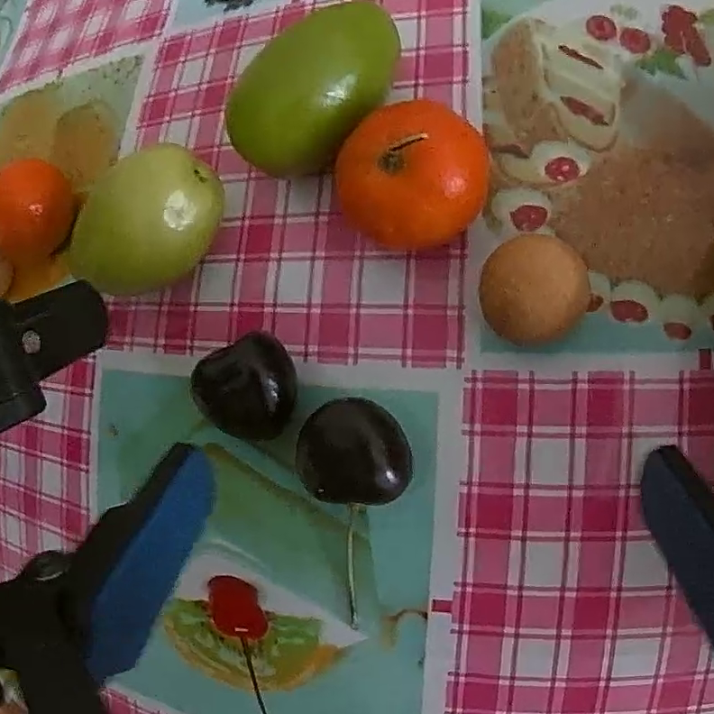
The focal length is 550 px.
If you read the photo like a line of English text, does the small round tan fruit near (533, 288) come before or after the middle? after
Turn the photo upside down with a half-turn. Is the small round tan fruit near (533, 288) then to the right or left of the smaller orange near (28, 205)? left
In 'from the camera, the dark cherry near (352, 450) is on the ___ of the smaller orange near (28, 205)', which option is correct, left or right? right
